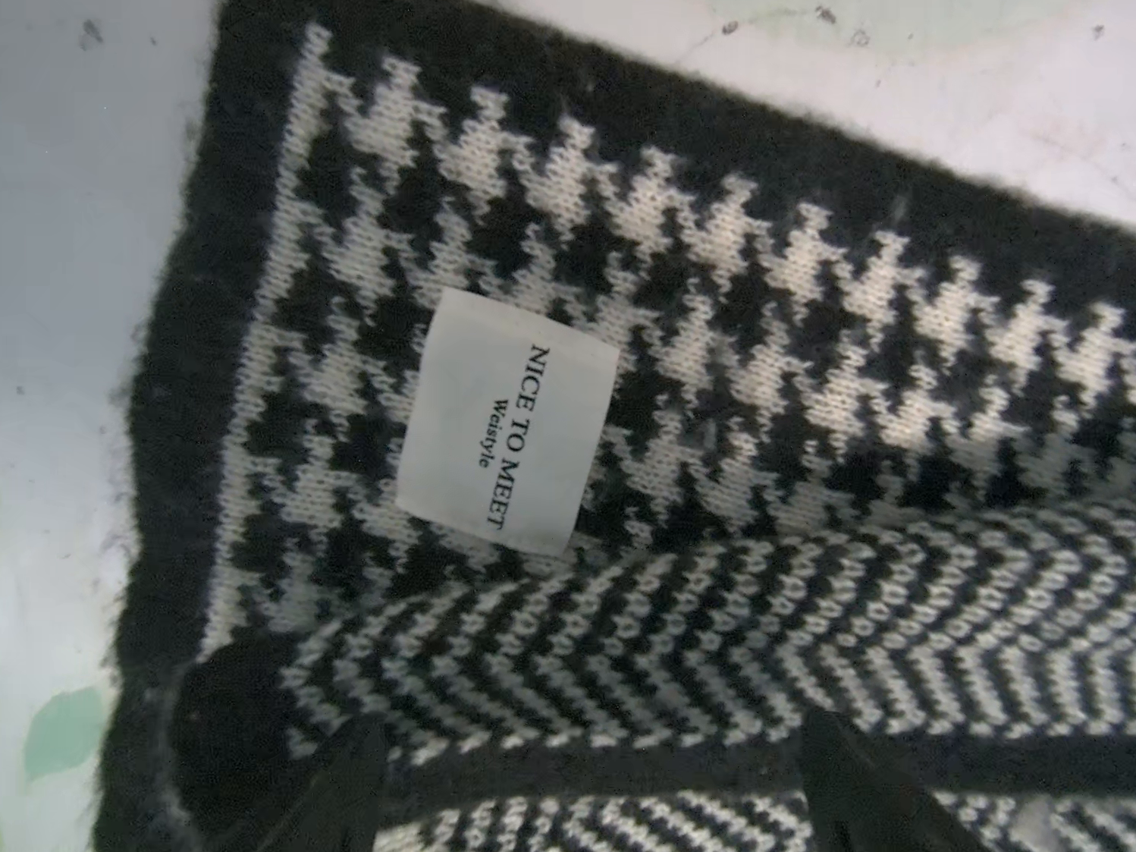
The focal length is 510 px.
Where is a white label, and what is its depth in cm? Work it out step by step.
Location: (507, 422)
Opposite edges: (470, 536), (534, 313)
Span in the image = sqrt((534 - 470)^2 + (536 - 313)^2) = 232 px
Actual span: about 4.9 cm
Distance = focal length * actual span / span in the image = 510 * 4.9 / 232 = 10.8 cm
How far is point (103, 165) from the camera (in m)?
0.10
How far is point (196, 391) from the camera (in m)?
0.11
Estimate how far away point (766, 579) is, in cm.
11.0
